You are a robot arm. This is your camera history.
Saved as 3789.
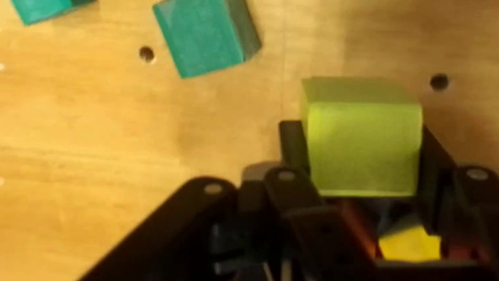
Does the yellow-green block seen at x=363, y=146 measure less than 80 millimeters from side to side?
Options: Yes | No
Yes
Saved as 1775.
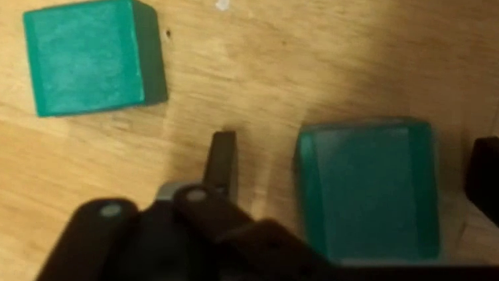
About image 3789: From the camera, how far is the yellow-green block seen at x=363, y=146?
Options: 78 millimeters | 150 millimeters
150 millimeters
